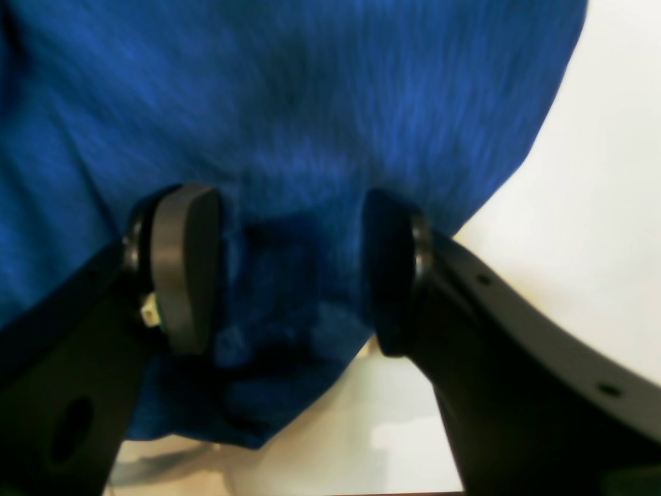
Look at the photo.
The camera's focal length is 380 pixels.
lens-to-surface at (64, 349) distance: 5.8 cm
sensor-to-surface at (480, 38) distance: 10.4 cm
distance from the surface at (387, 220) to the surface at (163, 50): 7.8 cm
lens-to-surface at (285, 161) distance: 10.8 cm
